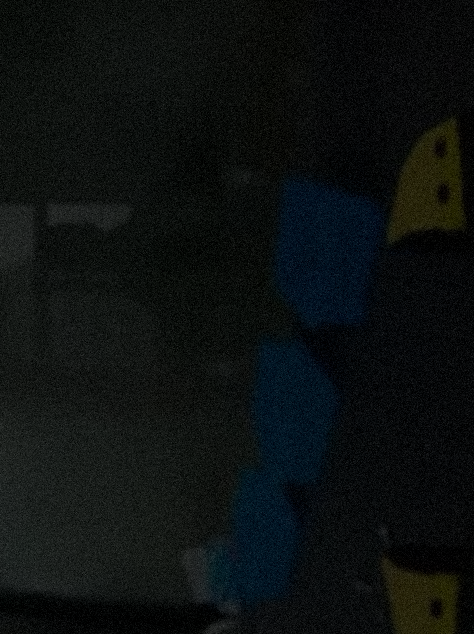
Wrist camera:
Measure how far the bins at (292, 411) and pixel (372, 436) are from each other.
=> 100 mm
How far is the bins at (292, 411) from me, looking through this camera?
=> 466 mm
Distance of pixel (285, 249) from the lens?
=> 549 mm
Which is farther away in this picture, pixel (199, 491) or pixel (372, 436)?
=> pixel (199, 491)
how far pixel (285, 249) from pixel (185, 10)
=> 384 mm
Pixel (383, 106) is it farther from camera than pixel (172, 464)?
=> no
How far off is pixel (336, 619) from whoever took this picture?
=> 386 mm
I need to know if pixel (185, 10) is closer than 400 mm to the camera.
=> no
